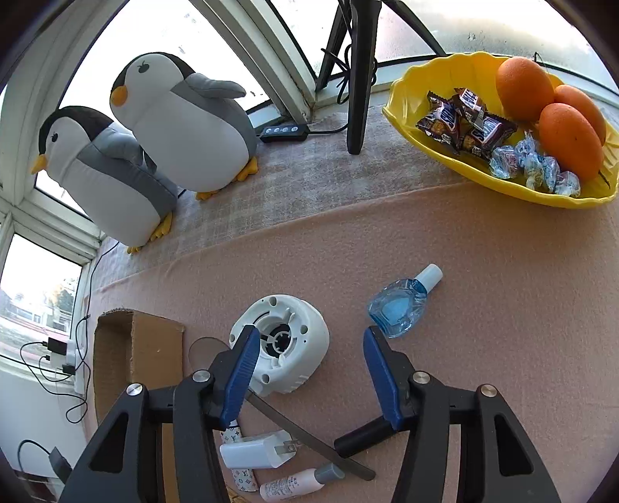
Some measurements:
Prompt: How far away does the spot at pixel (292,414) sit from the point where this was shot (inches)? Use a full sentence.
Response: The camera sees the spot at pixel (292,414) at a depth of 6.2 inches.

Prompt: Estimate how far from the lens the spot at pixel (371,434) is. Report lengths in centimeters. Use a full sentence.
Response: Measured from the camera, the spot at pixel (371,434) is 12.0 centimeters away.

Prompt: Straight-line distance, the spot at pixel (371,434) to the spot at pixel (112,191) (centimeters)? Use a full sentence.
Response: From the spot at pixel (371,434) to the spot at pixel (112,191) it is 40.0 centimeters.

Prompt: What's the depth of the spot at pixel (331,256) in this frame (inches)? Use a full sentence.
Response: The spot at pixel (331,256) lies at roughly 7.4 inches from the camera.

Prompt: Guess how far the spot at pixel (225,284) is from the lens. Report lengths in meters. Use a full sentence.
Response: From where the picture was taken, the spot at pixel (225,284) is about 0.226 meters away.

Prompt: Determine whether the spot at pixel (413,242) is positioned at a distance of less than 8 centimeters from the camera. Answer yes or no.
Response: no

